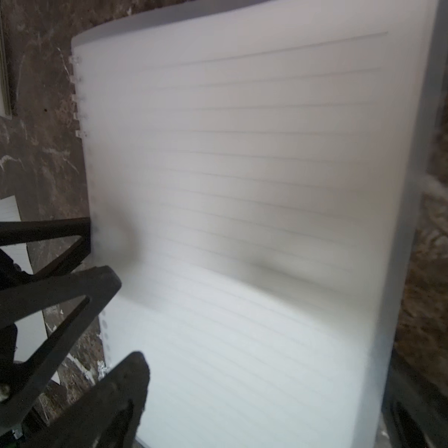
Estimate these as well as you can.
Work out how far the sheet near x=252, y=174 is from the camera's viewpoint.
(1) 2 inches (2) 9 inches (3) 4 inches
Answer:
(3) 4 inches
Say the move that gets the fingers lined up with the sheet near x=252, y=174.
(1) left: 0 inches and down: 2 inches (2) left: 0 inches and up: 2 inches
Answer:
(2) left: 0 inches and up: 2 inches
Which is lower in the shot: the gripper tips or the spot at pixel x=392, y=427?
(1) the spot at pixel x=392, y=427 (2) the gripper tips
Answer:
(1) the spot at pixel x=392, y=427
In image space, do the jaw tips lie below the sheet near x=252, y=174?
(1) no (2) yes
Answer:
(2) yes
